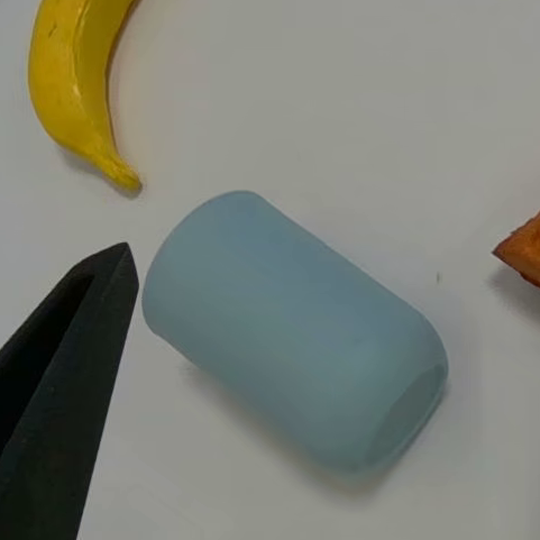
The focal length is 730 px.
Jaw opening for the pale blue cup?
Around 2.6 inches across.

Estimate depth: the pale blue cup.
Close to 10.0 inches.

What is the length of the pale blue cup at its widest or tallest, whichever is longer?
Estimated 4.7 inches.

